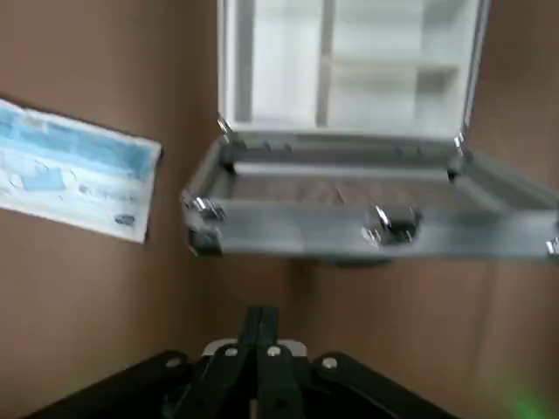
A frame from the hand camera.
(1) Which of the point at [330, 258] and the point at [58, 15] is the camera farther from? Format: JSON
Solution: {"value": "point at [58, 15]"}
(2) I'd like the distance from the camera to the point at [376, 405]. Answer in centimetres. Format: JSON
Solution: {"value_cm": 8.4}
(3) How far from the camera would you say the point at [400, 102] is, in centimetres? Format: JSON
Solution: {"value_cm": 36.8}
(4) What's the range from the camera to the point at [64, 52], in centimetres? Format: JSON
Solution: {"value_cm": 41.8}
